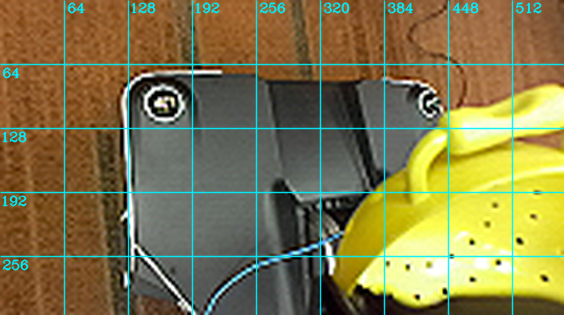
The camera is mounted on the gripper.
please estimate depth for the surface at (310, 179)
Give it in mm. 546
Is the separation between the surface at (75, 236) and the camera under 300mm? nope
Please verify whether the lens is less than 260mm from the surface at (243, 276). nope
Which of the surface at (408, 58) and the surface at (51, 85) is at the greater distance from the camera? surface at (408, 58)
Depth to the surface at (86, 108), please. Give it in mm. 654
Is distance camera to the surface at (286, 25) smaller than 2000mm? yep
